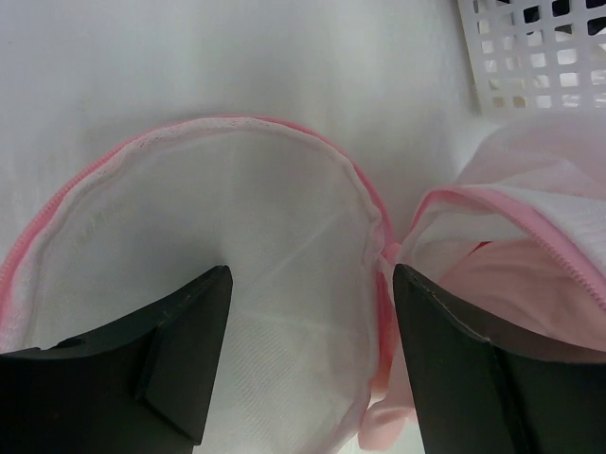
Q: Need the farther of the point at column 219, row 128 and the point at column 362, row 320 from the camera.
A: point at column 362, row 320
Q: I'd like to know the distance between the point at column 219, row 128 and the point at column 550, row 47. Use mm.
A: 154
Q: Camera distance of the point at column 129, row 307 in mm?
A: 128
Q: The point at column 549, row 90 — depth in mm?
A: 181
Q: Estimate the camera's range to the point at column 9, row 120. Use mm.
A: 106
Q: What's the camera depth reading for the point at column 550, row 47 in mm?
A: 167
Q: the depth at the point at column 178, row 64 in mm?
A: 129
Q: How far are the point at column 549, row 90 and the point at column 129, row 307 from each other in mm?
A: 212
